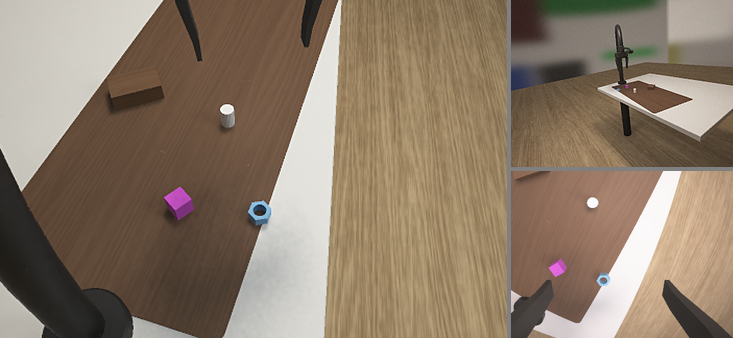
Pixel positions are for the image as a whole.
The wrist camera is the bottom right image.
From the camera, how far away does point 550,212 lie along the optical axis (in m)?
0.29

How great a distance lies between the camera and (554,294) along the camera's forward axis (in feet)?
1.16

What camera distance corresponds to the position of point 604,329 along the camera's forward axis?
1.327ft

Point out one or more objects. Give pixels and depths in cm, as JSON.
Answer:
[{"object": "nut", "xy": [604, 276], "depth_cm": 33.4}, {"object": "block", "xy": [557, 267], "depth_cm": 30.7}, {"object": "cap", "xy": [593, 203], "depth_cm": 26.9}]

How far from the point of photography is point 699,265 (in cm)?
108.8

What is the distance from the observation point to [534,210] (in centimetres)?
28.8

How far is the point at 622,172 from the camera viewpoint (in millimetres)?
282

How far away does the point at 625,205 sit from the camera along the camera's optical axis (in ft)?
1.00

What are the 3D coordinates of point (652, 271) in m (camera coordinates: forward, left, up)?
(1.057, -0.210, -0.114)

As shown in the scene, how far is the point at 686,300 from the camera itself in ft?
0.36

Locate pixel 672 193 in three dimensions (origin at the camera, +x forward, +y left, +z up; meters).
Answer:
(0.307, -0.109, 0.126)
